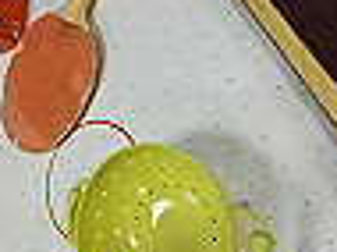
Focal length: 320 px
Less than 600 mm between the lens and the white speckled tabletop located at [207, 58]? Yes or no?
Yes.
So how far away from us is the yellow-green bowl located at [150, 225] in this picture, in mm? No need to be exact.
~254 mm.
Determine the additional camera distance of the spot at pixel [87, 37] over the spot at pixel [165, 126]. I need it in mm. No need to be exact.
~53 mm.
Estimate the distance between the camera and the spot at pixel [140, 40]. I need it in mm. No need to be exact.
~303 mm.
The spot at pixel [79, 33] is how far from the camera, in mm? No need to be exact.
~333 mm.
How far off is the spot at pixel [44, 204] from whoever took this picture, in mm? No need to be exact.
~328 mm.
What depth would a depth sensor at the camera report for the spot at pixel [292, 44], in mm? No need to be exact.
~218 mm.
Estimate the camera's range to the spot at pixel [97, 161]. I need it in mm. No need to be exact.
~301 mm.
